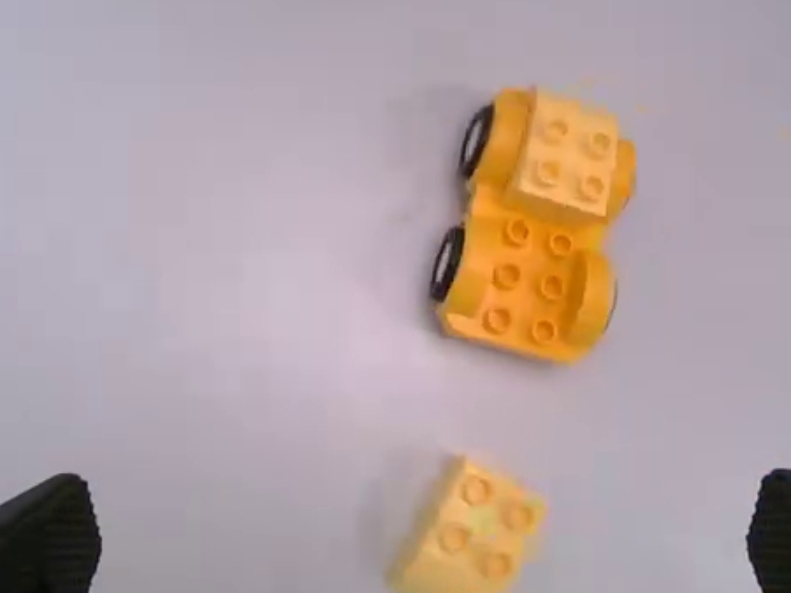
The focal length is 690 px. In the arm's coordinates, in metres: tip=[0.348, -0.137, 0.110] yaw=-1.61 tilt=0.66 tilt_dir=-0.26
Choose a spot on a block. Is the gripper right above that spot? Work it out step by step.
Block: pixel (456, 569)
Where the gripper would land: (357, 439)
Gap right in the picture ≈ 0.031 m
Gap up in the picture ≈ -0.040 m
Picture right, in the arm's axes = (cos(yaw), sin(yaw)) = (cos(-1.61), sin(-1.61)) = (-0.039, -0.999)
Picture up, in the arm's axes = (-sin(yaw), cos(yaw)) = (0.999, -0.039)
Move = gap right × picture right + gap up × picture up = 0.031 × (-0.039, -0.999) + (-0.040) × (0.999, -0.039) = (-0.041, -0.029) m
Goal = tip + move = (0.348, -0.137) + (-0.041, -0.029) = (0.307, -0.166) m
Distance to move = √((-0.041)² + (-0.029)²) = 0.050 m
Lined up (within 0.02 m)? 0.050 ≥ 0.02, so no
